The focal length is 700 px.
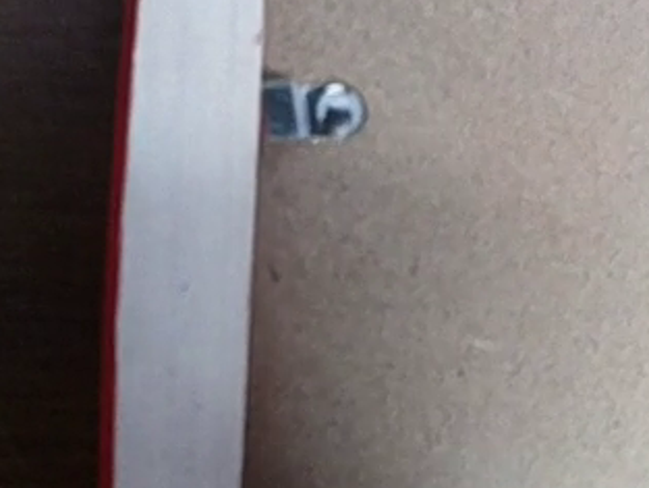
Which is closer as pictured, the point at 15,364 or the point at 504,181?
the point at 15,364

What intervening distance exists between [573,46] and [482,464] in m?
0.08

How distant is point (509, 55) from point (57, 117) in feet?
0.24

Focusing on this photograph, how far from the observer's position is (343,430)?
100 mm

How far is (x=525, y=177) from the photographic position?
115 mm

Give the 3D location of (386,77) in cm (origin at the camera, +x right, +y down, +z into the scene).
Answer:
(1.0, -2.6, 10.6)

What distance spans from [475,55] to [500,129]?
0.043 ft

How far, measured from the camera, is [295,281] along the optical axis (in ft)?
0.32

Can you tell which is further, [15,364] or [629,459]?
[629,459]

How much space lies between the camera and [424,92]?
0.357 feet

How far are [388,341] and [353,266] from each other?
0.041ft

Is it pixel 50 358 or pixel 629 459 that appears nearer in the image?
pixel 50 358

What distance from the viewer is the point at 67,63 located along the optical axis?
0.309ft

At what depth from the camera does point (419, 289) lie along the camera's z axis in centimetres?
10.6

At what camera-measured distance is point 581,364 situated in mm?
117

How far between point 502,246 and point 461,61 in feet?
0.10

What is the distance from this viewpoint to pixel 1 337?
0.288ft

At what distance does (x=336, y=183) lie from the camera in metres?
0.10

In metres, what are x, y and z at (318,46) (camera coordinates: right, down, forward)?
(0.000, -0.030, 0.103)

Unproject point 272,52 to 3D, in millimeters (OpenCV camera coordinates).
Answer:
(-7, -28, 101)

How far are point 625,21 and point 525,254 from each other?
0.06 metres
